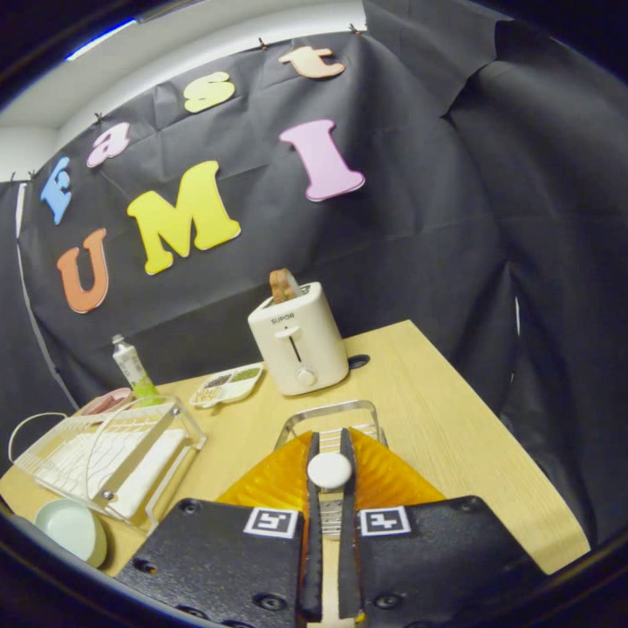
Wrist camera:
Q1. Planning a pinch grasp on the white toaster located at (297, 343): how wide is it? Measure in inches. Just the number.
A1. 4.7

Q2. Which has more distance from the camera: the small divided tray located at (227, 385) or the amber ribbed plate located at (276, 485)?
A2. small divided tray

Q3. Please tell me the depth of the white spoon located at (329, 470) as seen from the camera. Measure in inches. Just the number.
A3. 3.6

Q4. Which one is farther, camera-wise: the white toaster located at (297, 343) or the bottle located at (129, 362)?
A4. bottle

Q5. Checking: how far is the white spoon located at (329, 470) from the amber ribbed plate located at (276, 485)? Measure in inches. Just the number.
A5. 0.8

